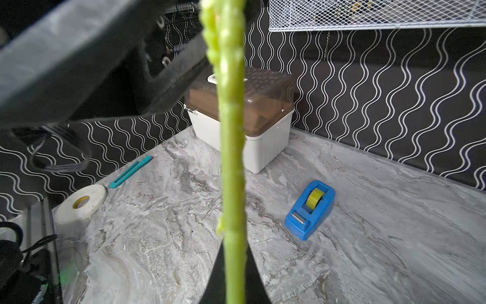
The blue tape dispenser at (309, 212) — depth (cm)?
Around 36 centimeters
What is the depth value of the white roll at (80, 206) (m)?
Around 0.50 meters
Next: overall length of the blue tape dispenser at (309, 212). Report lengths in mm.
Around 125 millimeters
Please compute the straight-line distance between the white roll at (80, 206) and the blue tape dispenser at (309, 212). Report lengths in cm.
Around 64 centimeters
